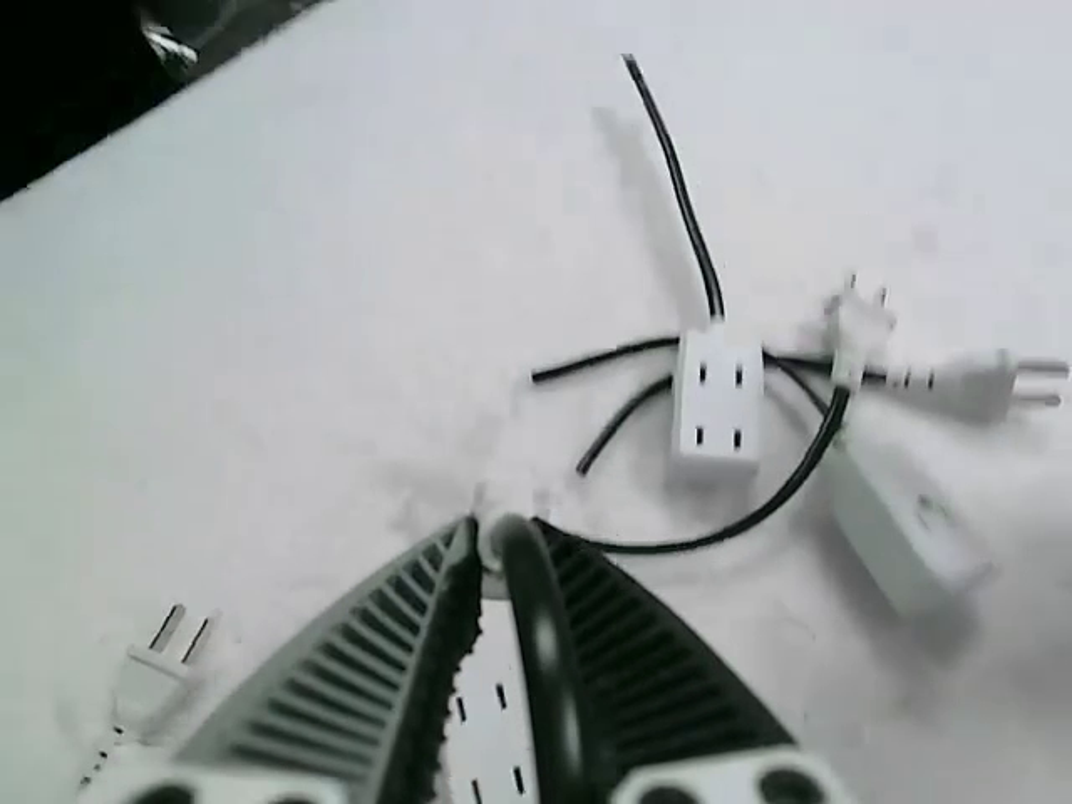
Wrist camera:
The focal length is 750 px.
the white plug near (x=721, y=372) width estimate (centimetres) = 2.7
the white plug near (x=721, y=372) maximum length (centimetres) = 5.2
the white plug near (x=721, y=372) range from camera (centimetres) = 24.9
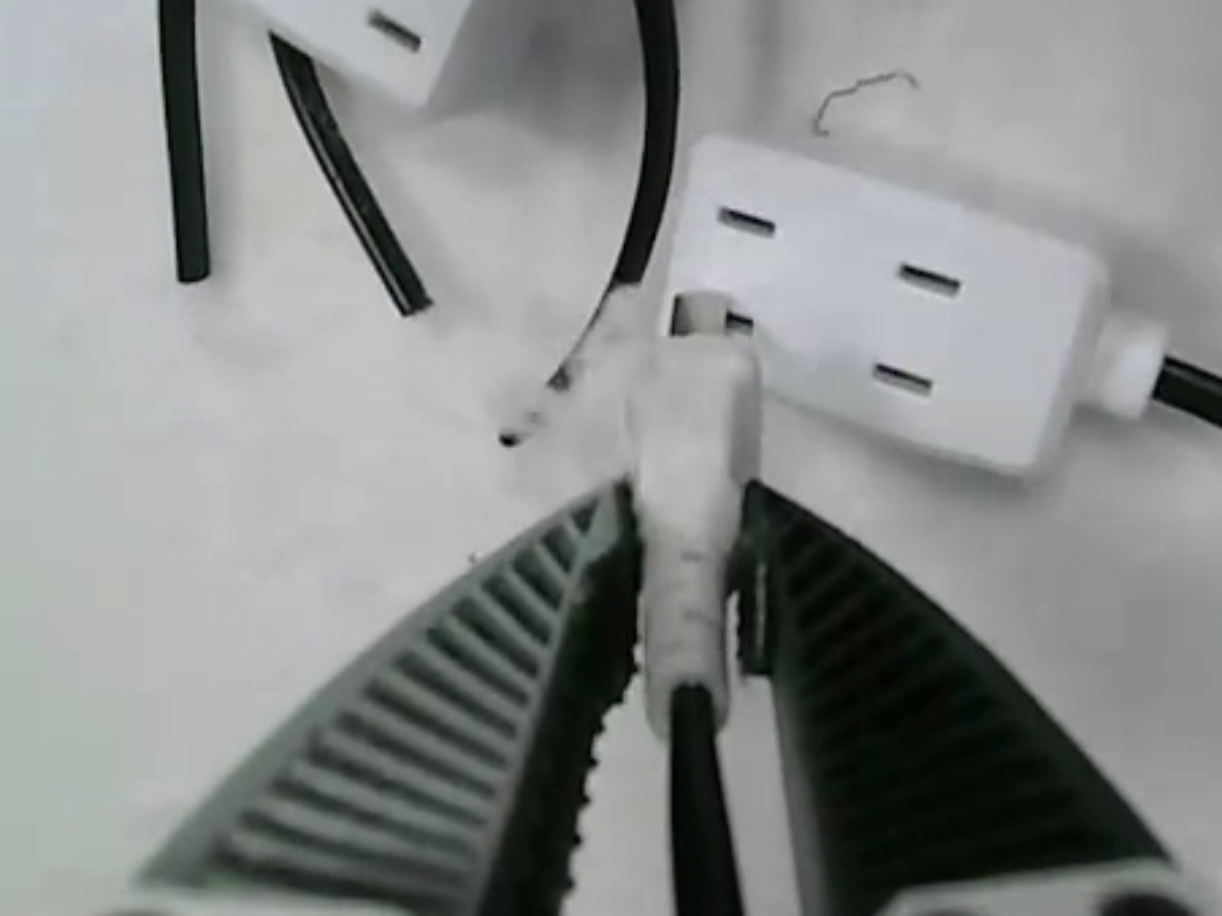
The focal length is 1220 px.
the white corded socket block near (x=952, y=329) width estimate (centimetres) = 2.9
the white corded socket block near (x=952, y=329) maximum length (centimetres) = 5.8
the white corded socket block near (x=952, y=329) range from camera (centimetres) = 13.9
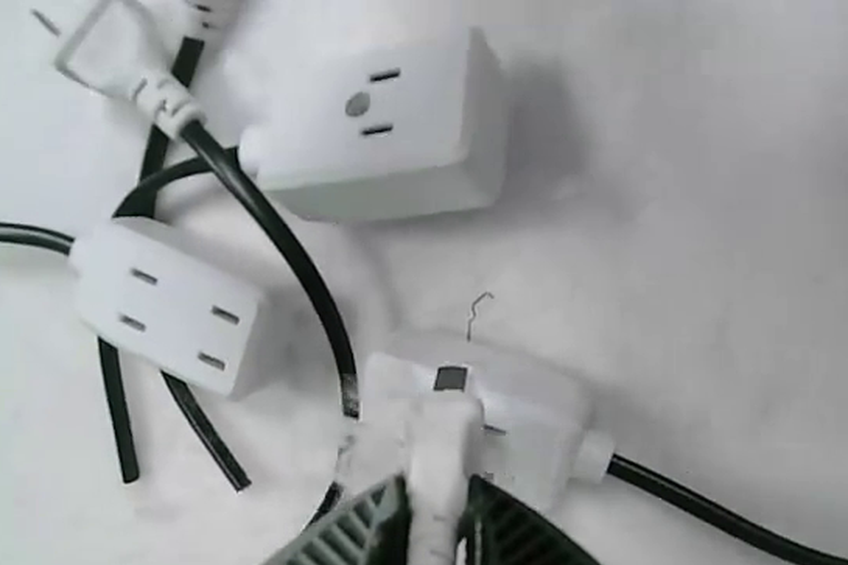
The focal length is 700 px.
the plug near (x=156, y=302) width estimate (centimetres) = 2.8
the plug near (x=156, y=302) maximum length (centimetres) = 5.7
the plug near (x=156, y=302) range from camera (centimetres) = 17.0
